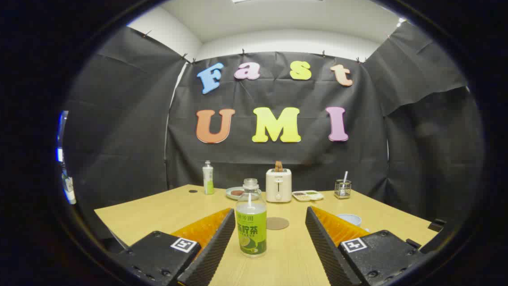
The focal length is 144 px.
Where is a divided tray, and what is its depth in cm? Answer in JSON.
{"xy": [307, 195], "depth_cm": 68.7}
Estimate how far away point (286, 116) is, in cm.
95.8
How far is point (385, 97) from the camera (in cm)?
80.8
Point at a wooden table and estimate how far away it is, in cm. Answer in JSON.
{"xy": [161, 212], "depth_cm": 34.7}
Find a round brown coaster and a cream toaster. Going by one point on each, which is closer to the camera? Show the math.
Round brown coaster: pixel (277, 223), depth ≈ 39.4 cm
Cream toaster: pixel (278, 185), depth ≈ 61.3 cm
Comparison: 39.4 < 61.3
Closer to the camera: round brown coaster
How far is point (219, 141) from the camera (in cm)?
93.7
